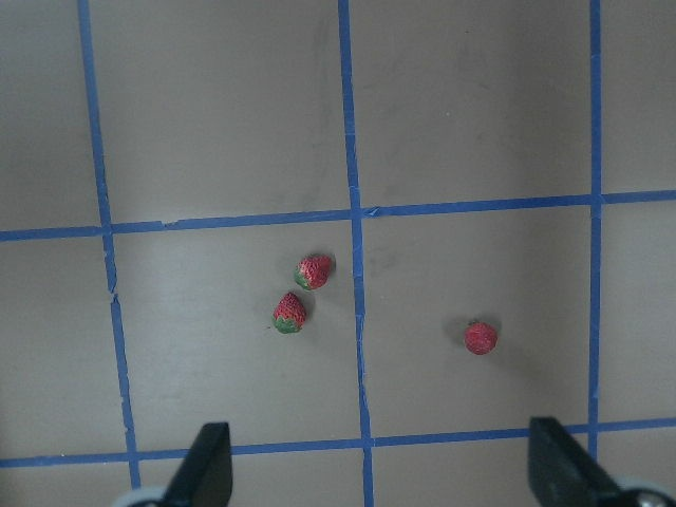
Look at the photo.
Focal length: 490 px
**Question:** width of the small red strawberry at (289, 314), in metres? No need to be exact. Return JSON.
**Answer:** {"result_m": 0.03}

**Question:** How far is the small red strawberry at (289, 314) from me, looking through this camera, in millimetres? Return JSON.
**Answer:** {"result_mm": 463}

